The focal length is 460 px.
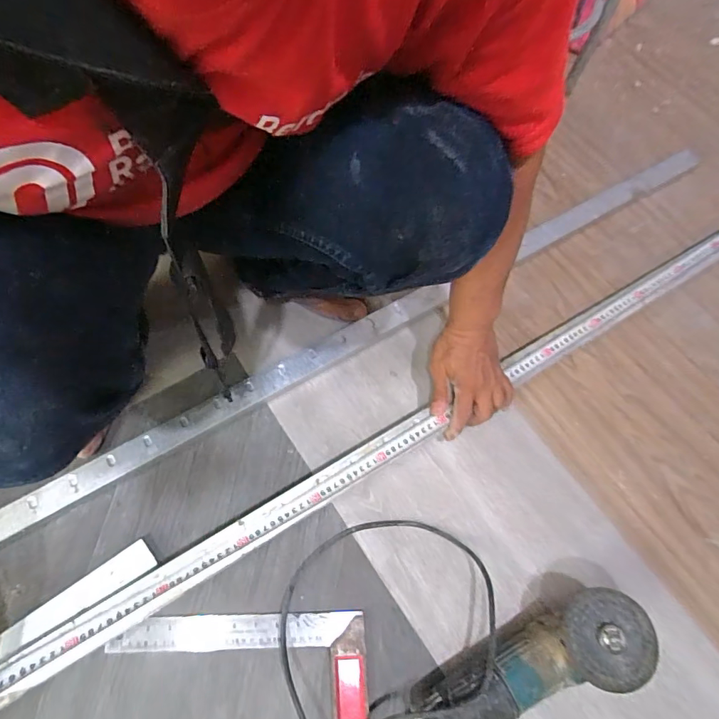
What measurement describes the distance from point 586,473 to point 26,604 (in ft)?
2.506

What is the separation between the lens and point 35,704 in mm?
453

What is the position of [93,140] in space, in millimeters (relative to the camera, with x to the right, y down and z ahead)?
(-141, -114, 238)

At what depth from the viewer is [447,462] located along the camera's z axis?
2.182ft

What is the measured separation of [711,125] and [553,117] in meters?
1.015

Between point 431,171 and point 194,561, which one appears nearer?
point 431,171

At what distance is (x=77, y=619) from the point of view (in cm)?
44.9

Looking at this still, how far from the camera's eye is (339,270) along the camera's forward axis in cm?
40.1

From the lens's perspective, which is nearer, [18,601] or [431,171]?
[431,171]

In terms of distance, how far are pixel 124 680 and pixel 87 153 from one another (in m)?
0.555

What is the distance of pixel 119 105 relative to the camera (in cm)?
22.5

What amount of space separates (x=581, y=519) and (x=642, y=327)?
38.9 centimetres

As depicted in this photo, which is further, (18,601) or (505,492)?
(505,492)

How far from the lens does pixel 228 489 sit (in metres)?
0.594

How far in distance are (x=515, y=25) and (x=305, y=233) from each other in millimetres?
186

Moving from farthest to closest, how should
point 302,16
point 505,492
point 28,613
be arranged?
point 505,492 → point 28,613 → point 302,16

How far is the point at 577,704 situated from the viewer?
55.4cm

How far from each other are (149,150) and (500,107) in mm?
250

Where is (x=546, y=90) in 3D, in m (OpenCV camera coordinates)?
(0.133, -0.194, 0.373)

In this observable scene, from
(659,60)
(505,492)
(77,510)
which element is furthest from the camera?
(659,60)

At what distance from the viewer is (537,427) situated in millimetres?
706

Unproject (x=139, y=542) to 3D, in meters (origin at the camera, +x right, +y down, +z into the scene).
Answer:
(-0.275, 0.231, 0.527)

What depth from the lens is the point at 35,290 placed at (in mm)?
268
